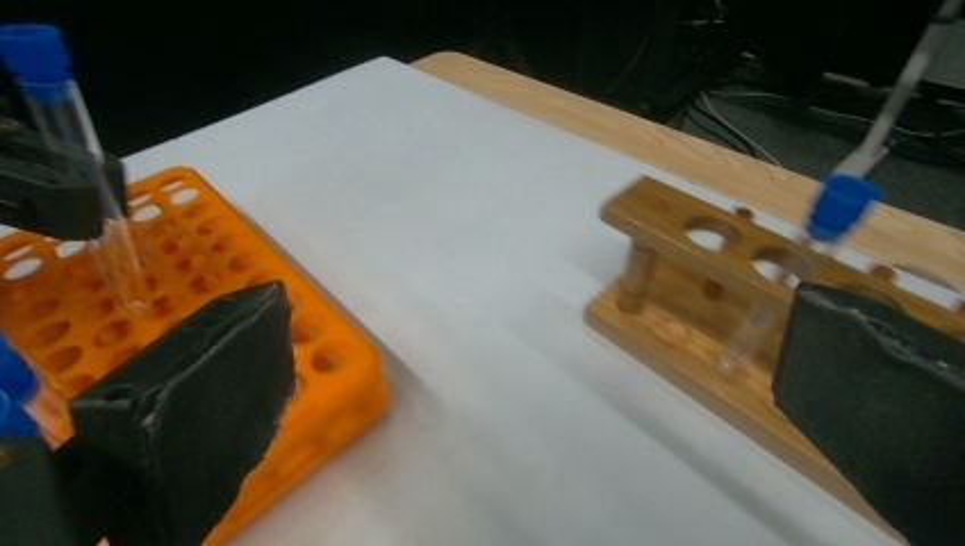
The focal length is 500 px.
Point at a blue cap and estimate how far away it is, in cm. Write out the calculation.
Pixel: (838, 208)
Endpoints: (821, 190), (854, 222)
Size in the image = sqrt((854 - 821)^2 + (222 - 190)^2) = 46 px
Real size ≈ 1.5 cm
Depth = focal length * real size / size in the image = 500 * 1.5 / 46 = 16.3 cm
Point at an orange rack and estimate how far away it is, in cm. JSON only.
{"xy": [210, 255], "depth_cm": 27.2}
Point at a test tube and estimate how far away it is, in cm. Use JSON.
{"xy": [30, 42], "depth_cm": 14.6}
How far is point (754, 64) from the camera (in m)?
1.892
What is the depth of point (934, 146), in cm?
147.2
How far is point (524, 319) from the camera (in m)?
0.291
